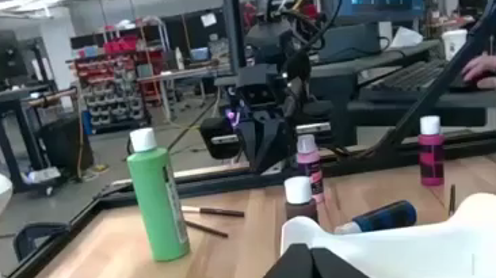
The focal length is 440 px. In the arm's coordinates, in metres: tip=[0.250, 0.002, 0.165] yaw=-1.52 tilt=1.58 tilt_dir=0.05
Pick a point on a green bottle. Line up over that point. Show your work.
Green bottle: pixel (149, 167)
Spot straight below the gripper: below the picture
Gap right in the picture ≈ -0.139 m
Gap up in the picture ≈ 0.320 m
Picture right, in the arm's axes = (cos(yaw), sin(yaw)) = (cos(-1.52), sin(-1.52)) = (0.051, -0.999)
Picture up, in the arm's axes = (-sin(yaw), cos(yaw)) = (0.999, 0.051)
Move = gap right · picture right + gap up · picture up = -0.139 · (0.051, -0.999) + 0.320 · (0.999, 0.051) = (0.313, 0.155) m
New position = tip + move = (0.250, 0.002) + (0.313, 0.155) = (0.563, 0.157) m
Length of the move = √(0.313² + 0.155²) = 0.349 m
Lined up before moving (within 0.02 m)? 0.349 ≥ 0.02, so no
